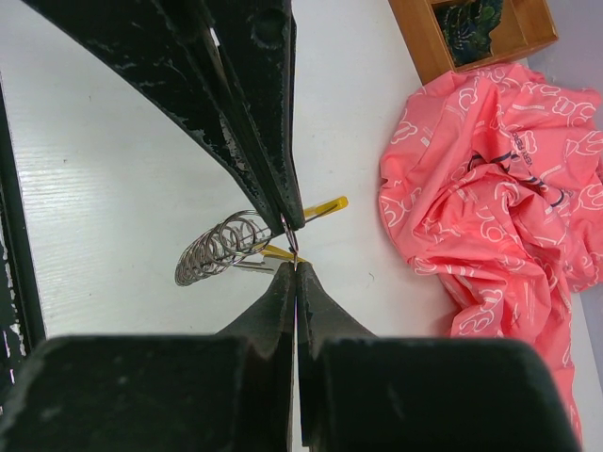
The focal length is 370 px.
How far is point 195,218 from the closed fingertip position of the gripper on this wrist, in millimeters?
208

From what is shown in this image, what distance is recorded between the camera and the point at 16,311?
270mm

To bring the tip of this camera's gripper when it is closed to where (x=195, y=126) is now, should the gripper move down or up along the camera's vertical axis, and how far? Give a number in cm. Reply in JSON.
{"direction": "up", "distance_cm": 4.3}

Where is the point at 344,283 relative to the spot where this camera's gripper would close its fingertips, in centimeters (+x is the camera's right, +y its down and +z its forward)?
(4.8, 4.4, 24.4)

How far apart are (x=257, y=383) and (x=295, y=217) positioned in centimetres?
9.0

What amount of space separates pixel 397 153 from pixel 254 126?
1.127 ft

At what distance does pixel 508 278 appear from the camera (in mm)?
432

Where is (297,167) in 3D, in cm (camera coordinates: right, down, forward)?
(-0.4, -6.3, 38.6)

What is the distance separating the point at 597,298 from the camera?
58.2cm

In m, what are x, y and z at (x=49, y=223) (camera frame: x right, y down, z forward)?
(-0.197, -0.003, 0.285)

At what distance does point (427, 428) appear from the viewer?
0.096ft

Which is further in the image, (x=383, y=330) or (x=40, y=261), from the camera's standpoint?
(x=383, y=330)

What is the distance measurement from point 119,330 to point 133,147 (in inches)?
6.11

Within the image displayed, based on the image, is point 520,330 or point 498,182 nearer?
point 498,182

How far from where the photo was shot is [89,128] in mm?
304

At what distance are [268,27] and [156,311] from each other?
0.933ft

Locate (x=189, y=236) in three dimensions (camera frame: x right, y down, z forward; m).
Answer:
(-0.100, 0.009, 0.330)

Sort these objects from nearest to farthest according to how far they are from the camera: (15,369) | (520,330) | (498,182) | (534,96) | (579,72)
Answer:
(15,369)
(498,182)
(520,330)
(534,96)
(579,72)

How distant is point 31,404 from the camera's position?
0.100ft

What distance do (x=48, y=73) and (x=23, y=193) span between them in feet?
0.329

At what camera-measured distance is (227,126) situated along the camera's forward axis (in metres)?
0.097

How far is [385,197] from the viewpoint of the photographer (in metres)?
0.410

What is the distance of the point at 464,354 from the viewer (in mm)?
33

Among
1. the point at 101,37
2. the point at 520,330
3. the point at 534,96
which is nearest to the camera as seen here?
the point at 101,37

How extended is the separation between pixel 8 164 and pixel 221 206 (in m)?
0.167

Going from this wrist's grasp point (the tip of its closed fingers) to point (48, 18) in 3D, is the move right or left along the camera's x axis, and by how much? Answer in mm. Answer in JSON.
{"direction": "left", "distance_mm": 42}
